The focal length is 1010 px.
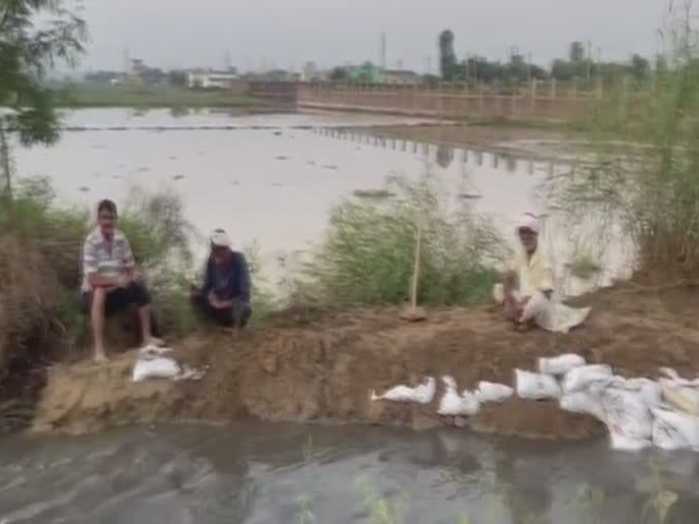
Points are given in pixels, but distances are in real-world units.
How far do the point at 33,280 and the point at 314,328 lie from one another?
2259 mm

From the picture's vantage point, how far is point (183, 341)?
315 inches

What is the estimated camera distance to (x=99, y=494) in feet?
20.9

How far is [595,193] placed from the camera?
879 centimetres

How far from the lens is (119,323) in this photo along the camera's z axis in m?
8.18

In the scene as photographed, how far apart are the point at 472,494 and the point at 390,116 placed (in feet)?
182

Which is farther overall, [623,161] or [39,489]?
[623,161]

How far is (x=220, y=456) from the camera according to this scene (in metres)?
6.99

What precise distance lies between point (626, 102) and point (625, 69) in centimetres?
71

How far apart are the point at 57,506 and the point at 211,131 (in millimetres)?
40060

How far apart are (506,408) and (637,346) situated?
3.75ft

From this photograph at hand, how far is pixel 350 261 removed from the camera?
8993mm

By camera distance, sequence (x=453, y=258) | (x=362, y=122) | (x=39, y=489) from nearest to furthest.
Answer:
(x=39, y=489) < (x=453, y=258) < (x=362, y=122)

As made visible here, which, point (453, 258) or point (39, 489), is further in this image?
point (453, 258)

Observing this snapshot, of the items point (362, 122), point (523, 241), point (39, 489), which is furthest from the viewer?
point (362, 122)

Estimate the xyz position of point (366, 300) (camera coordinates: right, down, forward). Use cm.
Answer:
(15, 34, 888)

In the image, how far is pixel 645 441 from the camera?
6991 millimetres

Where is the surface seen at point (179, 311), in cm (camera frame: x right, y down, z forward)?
(-141, 41, 838)

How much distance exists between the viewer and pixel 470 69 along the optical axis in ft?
189

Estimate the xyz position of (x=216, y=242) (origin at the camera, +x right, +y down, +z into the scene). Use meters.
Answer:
(-1.02, -0.15, 7.75)

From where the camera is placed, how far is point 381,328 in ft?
26.8

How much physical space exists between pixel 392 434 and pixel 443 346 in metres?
0.83

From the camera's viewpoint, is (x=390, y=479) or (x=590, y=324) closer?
(x=390, y=479)
